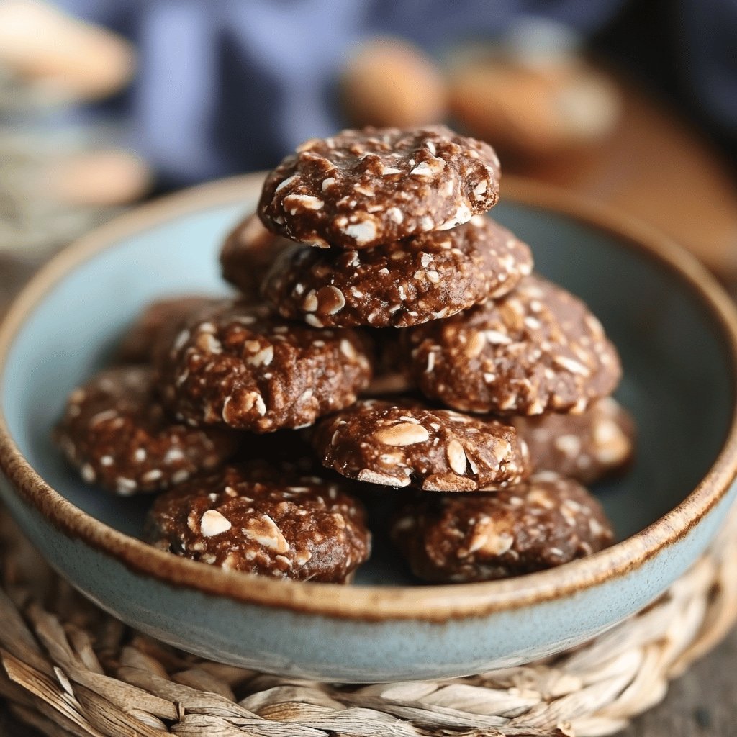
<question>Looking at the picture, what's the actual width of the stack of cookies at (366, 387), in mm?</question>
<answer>Approx. 115 mm.</answer>
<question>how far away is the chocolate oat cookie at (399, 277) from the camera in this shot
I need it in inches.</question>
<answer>Approx. 10.5 in.</answer>
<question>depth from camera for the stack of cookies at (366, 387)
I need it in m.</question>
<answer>Approx. 0.289 m.</answer>
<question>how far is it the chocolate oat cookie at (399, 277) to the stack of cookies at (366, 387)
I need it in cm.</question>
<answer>Approx. 3.2 cm.</answer>
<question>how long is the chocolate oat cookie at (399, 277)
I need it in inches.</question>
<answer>Approx. 2.1 in.</answer>
